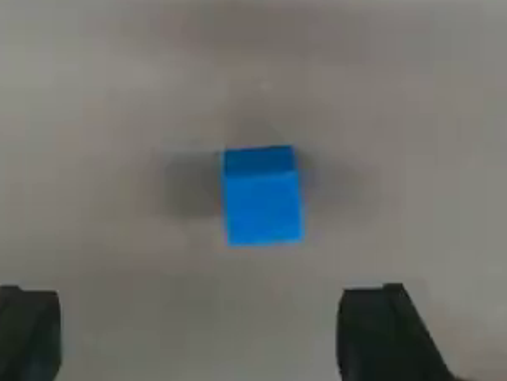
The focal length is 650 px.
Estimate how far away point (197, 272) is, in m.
0.349
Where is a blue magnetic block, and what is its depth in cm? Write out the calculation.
Location: (261, 181)
Edge pixels: (258, 149), (265, 243)
Size in the image = √((265 - 258)² + (243 - 149)²) = 94 px
Physical size ≈ 4.5 cm
Depth = focal length × physical size / size in the image = 650 × 4.5 / 94 = 31.1 cm
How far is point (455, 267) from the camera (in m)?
0.350
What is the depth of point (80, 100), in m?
0.320
